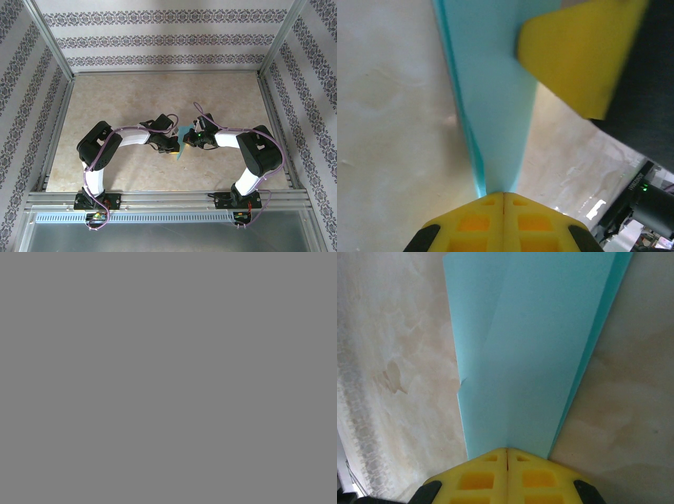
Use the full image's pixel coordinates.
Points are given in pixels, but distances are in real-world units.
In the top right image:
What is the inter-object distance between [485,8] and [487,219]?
6.9 centimetres

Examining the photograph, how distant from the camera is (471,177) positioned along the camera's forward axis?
0.286 ft

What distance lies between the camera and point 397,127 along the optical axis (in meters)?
0.060

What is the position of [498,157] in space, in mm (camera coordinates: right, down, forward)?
(-1, 13, 91)

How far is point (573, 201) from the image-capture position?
0.180 m

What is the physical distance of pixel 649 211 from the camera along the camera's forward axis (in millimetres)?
296

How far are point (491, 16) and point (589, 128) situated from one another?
0.110 m

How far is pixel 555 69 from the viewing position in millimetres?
63

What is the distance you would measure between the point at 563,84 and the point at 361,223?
75 millimetres

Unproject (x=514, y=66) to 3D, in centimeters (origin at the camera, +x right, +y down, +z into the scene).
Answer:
(0.5, -2.3, 7.8)

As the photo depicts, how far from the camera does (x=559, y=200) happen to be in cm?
15.8

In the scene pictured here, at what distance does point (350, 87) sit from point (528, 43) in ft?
0.176

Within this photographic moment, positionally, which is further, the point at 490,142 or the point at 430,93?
the point at 490,142

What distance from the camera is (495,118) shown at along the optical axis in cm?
8.2

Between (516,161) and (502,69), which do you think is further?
(516,161)

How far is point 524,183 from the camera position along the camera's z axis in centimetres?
11.6

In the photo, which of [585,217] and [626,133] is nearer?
[626,133]
